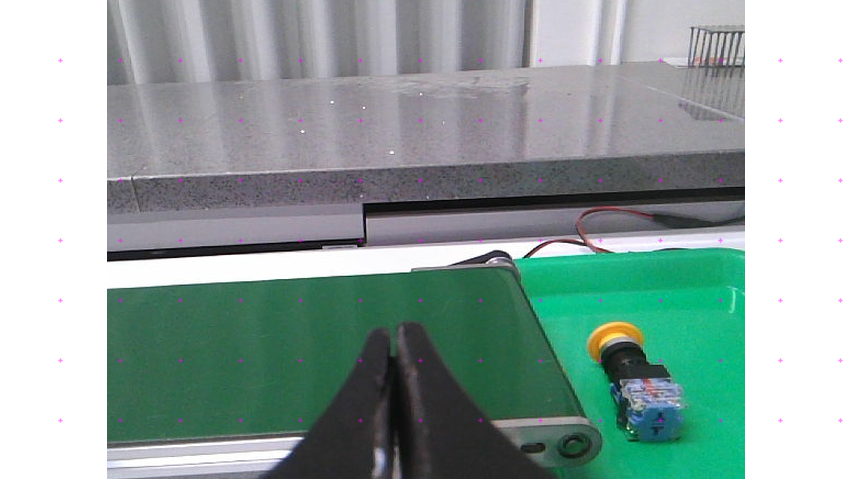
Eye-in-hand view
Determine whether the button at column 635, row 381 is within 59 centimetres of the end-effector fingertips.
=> yes
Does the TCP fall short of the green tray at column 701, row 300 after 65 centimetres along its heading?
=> no
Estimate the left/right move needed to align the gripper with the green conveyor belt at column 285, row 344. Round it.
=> left by 7 centimetres
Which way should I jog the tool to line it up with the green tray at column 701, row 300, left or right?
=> right
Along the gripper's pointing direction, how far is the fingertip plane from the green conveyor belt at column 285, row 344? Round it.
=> 18 centimetres
